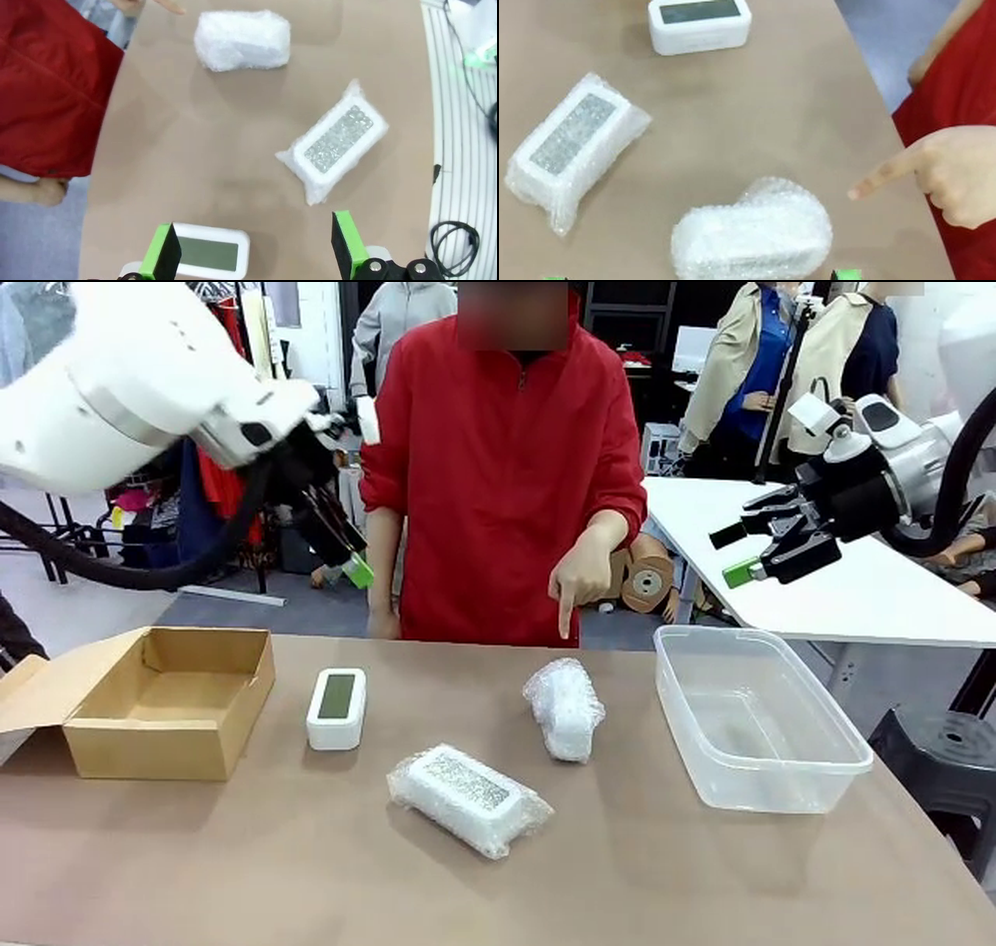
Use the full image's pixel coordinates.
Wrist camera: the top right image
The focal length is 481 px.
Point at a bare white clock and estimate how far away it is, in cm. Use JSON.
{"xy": [699, 21], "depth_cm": 62.7}
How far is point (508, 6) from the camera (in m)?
0.70
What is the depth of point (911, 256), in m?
0.50
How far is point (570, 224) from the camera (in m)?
0.49
